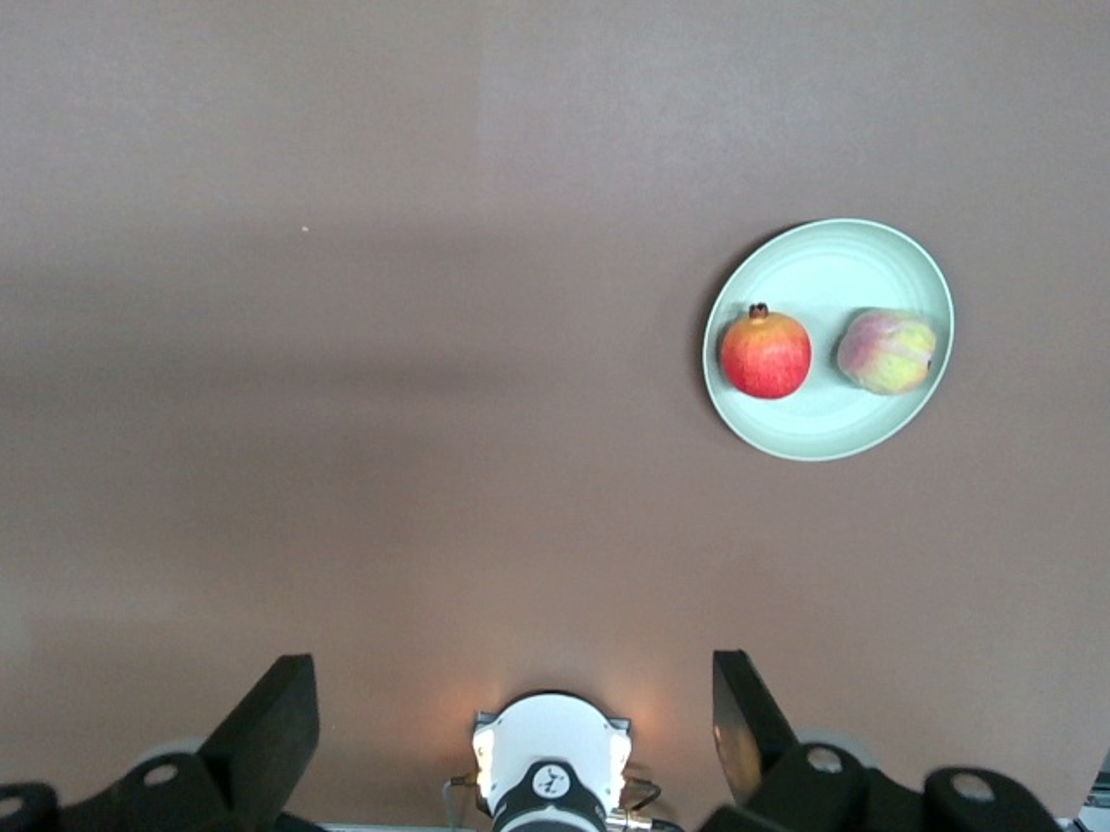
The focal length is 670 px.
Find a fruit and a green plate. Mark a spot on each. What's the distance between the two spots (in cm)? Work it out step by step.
Fruit: pixel (765, 347), depth: about 56.0 cm
Green plate: pixel (829, 269), depth: about 59.8 cm
Offset in the image plane: about 10.2 cm
Depth offset = 59.8 - 56.0 = 3.8 cm
Total distance = sqrt(offset in the image plane^2 + depth offset^2) = sqrt(10.2^2 + 3.8^2) = 10.9 cm
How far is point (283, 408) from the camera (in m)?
0.66
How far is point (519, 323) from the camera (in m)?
0.62
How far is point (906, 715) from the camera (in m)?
0.79
